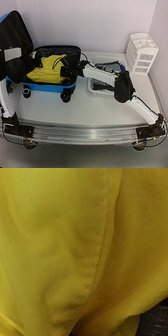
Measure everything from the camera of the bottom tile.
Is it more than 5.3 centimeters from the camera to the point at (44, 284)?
yes
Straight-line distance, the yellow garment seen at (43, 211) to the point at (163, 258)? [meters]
0.047
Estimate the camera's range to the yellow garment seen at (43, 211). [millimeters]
65
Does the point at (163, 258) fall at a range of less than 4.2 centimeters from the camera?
no
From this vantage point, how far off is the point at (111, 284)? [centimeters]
8.3
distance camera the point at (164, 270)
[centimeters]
8.3
